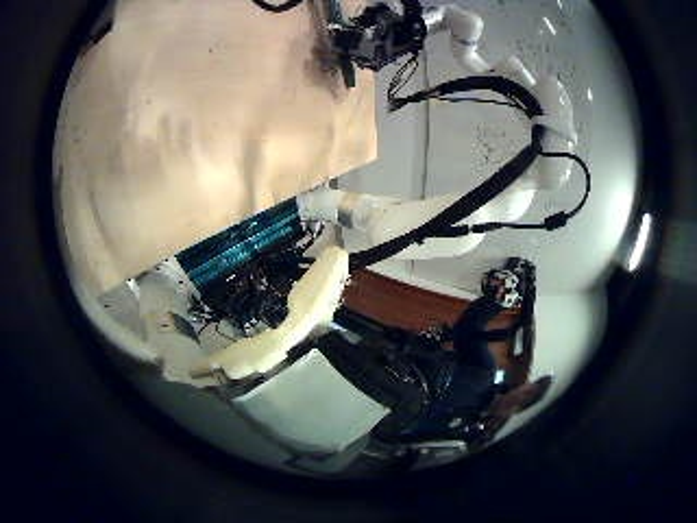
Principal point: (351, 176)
Comparing how far the surface at (251, 153) and the surface at (301, 175) are from the camera, the nearer is the surface at (251, 153).
Out of the surface at (345, 40) and the surface at (214, 221), closest to the camera is the surface at (214, 221).
In camera coordinates, the surface at (277, 168) has a depth of 33.9 cm.
The distance from the camera to the surface at (251, 53) is 23.6 cm.
